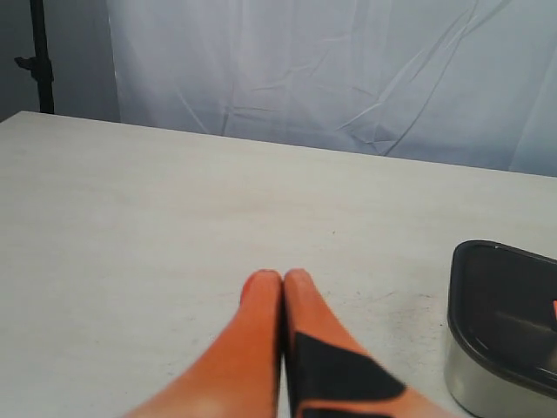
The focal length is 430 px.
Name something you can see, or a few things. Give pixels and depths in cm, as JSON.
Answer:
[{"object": "black stand", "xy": [37, 57], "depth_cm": 67.8}, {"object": "box", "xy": [473, 383], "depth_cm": 29.5}, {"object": "lid", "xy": [505, 305], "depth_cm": 38.7}]

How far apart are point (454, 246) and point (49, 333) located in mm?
414

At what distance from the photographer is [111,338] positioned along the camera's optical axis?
0.333 m

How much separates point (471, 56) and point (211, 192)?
1.473 feet

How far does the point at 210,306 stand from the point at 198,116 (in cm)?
43.6

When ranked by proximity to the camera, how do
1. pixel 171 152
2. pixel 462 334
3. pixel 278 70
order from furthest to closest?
pixel 278 70, pixel 171 152, pixel 462 334

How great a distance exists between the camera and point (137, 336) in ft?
1.106

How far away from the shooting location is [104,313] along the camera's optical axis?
353 mm

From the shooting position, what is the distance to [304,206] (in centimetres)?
52.9

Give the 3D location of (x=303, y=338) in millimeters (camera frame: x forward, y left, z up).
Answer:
(82, -5, -28)

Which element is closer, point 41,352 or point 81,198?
point 41,352

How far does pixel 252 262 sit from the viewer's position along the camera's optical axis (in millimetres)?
427

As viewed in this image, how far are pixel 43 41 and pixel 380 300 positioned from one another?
0.624m

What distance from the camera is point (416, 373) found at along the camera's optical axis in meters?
0.336

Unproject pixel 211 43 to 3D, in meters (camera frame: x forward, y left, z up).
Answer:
(0.671, 0.102, 0.228)

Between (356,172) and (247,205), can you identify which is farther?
(356,172)

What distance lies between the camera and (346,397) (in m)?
0.063

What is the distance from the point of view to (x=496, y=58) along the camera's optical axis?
2.167 feet
